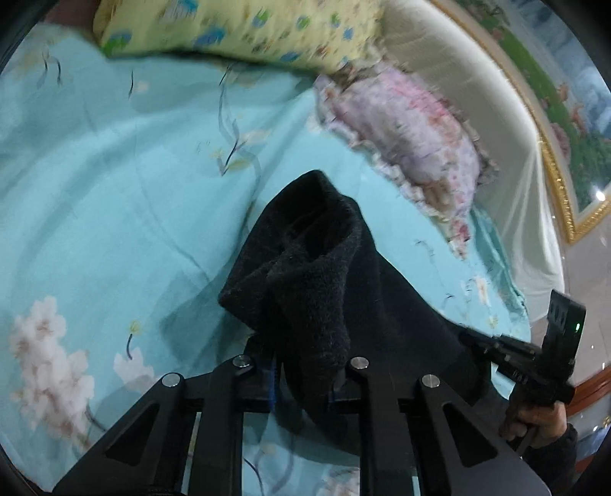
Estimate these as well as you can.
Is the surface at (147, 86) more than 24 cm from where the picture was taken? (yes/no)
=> no
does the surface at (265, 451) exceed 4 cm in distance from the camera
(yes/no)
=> yes
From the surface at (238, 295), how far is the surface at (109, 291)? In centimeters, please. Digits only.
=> 6.6
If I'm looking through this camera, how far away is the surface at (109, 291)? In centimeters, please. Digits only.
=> 8.3
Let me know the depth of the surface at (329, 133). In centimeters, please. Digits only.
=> 29.8
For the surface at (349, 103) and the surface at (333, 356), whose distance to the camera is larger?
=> surface at (349, 103)
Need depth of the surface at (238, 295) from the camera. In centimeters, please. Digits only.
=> 9.1
